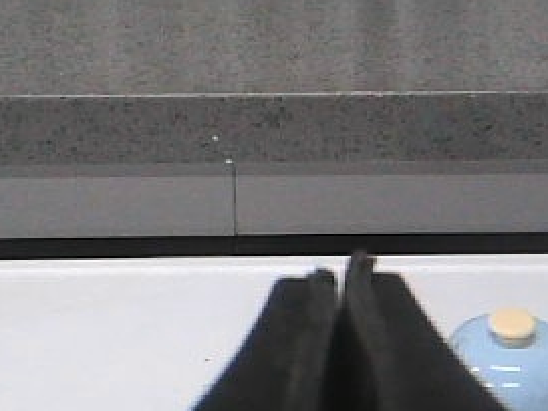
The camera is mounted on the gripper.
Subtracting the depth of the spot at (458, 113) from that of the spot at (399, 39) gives 84 millimeters.
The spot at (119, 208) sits 543 millimeters from the camera.
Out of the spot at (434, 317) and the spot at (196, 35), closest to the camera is the spot at (434, 317).
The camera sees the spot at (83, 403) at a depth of 435 millimeters.
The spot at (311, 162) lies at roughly 517 millimeters from the camera.
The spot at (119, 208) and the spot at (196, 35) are 123 millimeters apart.
